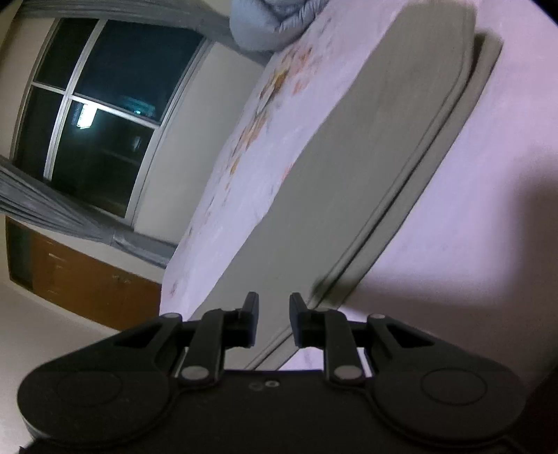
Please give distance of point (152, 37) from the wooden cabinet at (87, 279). Around 2.11 meters
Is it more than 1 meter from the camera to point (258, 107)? No
